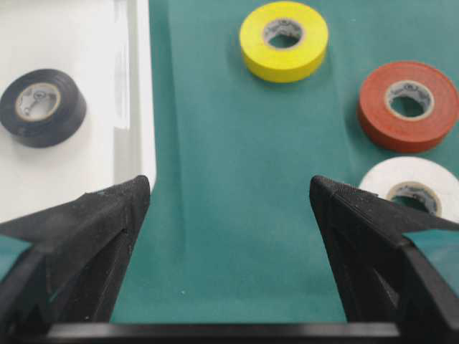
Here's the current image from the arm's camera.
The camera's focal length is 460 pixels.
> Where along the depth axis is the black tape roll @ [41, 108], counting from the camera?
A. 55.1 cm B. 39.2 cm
B
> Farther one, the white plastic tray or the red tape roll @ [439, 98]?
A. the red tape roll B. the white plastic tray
B
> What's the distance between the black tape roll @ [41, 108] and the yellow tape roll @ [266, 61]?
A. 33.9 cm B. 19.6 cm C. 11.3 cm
B
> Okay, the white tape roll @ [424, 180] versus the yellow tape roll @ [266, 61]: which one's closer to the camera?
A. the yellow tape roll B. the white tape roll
B
